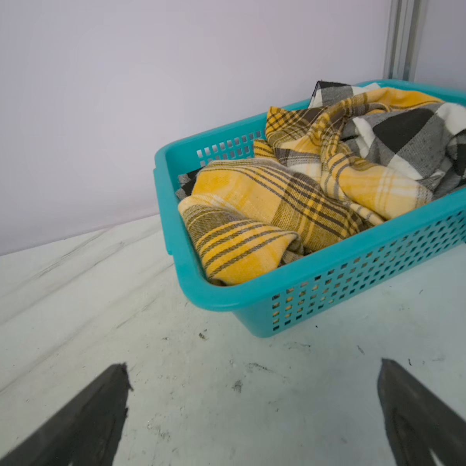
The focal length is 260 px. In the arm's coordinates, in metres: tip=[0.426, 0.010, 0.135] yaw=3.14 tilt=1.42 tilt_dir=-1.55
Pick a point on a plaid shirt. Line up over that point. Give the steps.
Plaid shirt: at (324, 181)
Where the gripper would land: below the picture
Gap right in the picture ≈ 0.069 m
Gap up in the picture ≈ 0.171 m
Picture right, in the arm's axes = (cos(yaw), sin(yaw)) = (cos(3.14), sin(3.14)) = (-1.000, 0.002)
Picture up, in the arm's axes = (-sin(yaw), cos(yaw)) = (-0.002, -1.000)
Move = gap right · picture right + gap up · picture up = 0.069 · (-1.000, 0.002) + 0.171 · (-0.002, -1.000) = (-0.069, -0.171) m
Target = tip + move = (0.426, 0.010) + (-0.069, -0.171) = (0.357, -0.161) m
Length of the move = √((-0.069)² + (-0.171)²) = 0.184 m
Lined up before moving (within 0.02 m)? 0.184 ≥ 0.02, so no
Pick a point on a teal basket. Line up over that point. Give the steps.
Teal basket: at (423, 255)
Where the gripper would land: below the picture
Gap right in the picture ≈ 0.154 m
Gap up in the picture ≈ 0.139 m
Picture right, in the arm's axes = (cos(yaw), sin(yaw)) = (cos(3.14), sin(3.14)) = (-1.000, 0.002)
Picture up, in the arm's axes = (-sin(yaw), cos(yaw)) = (-0.002, -1.000)
Move = gap right · picture right + gap up · picture up = 0.154 · (-1.000, 0.002) + 0.139 · (-0.002, -1.000) = (-0.154, -0.139) m
Target = tip + move = (0.426, 0.010) + (-0.154, -0.139) = (0.272, -0.129) m
Length of the move = √((-0.154)² + (-0.139)²) = 0.207 m
Lined up before moving (within 0.02 m)? 0.207 ≥ 0.02, so no
